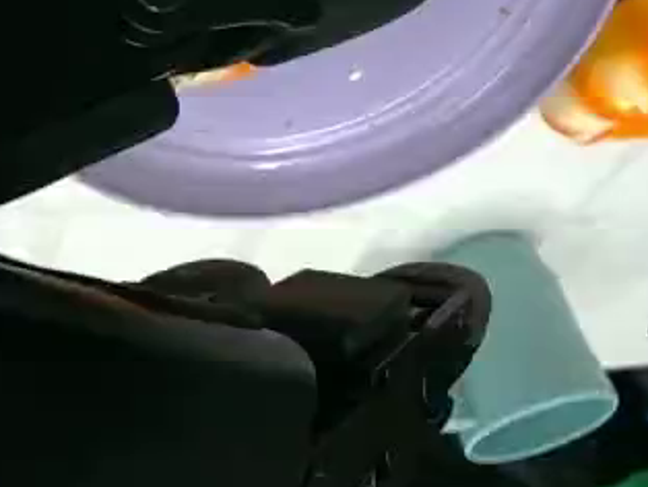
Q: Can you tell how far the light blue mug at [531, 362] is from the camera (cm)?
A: Depth: 37.1 cm.
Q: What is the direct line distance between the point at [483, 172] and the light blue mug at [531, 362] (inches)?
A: Best guess: 3.5 in.
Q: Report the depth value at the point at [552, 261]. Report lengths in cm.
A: 46.2 cm or so.
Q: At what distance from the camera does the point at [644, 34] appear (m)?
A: 0.275 m from the camera.
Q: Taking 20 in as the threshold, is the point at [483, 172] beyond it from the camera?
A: No
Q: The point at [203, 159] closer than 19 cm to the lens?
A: No
